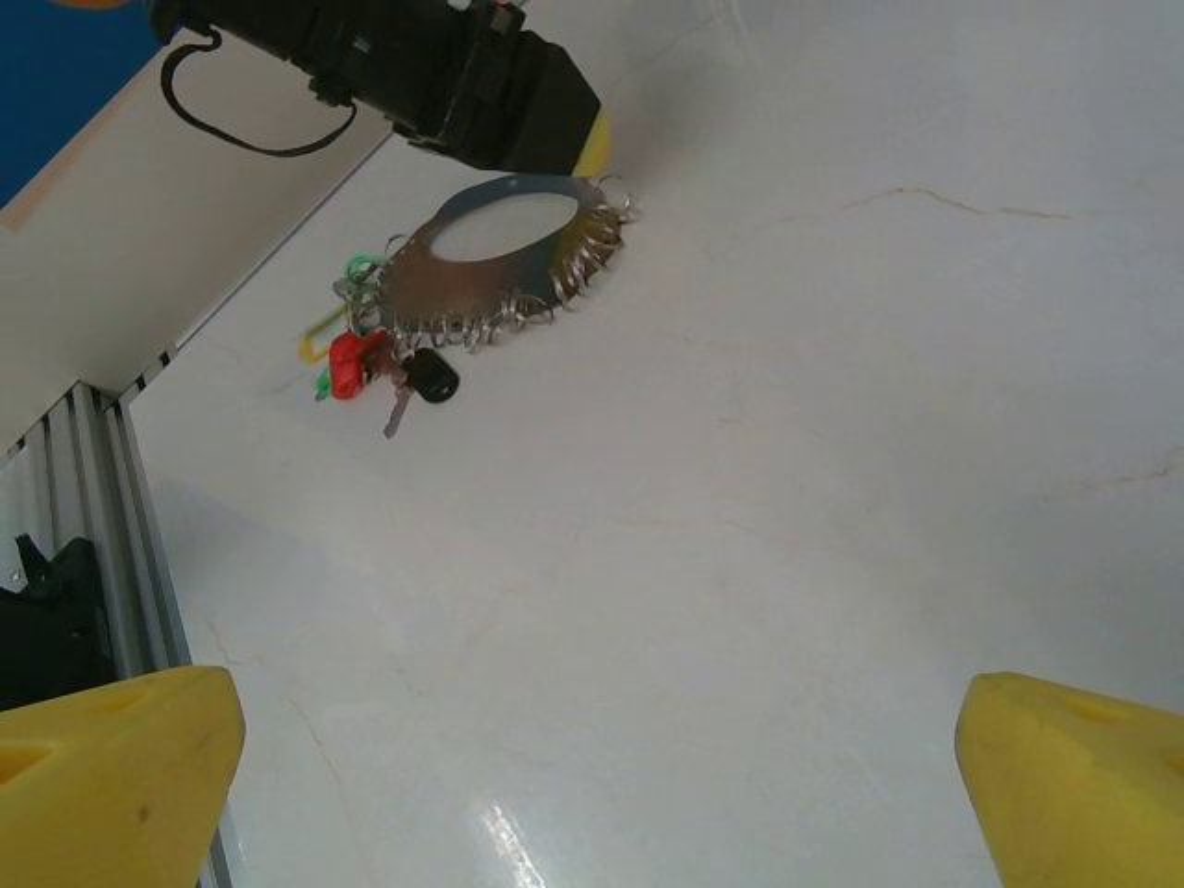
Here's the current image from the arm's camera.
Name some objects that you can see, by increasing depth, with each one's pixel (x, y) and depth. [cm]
black car key: [430, 376]; 40.1 cm
red key fob: [348, 354]; 43.6 cm

